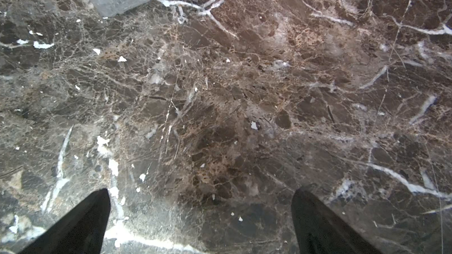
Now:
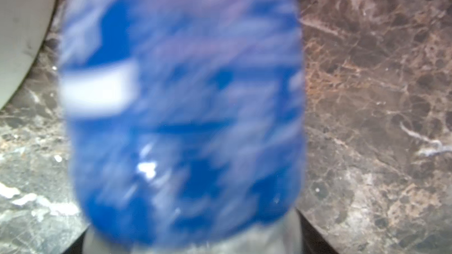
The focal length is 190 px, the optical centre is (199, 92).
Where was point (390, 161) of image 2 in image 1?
[297, 14]
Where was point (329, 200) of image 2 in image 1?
[266, 23]
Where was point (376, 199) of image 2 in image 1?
[290, 30]
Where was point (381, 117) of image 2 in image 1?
out of view
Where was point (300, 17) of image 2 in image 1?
out of view
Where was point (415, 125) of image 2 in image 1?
[309, 2]
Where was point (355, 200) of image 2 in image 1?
[279, 27]
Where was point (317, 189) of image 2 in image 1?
[260, 17]
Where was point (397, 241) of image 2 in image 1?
[301, 55]
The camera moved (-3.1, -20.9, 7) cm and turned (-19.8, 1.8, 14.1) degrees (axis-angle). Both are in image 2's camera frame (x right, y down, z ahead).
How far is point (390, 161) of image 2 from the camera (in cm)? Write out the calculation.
Same point in image 1: (297, 14)
Lens distortion: small, but non-square pixels can throw off triangulation
Estimated depth: about 10.3 cm
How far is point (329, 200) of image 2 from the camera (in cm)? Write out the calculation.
Same point in image 1: (266, 23)
Lens distortion: small, but non-square pixels can throw off triangulation
Estimated depth: about 10.3 cm
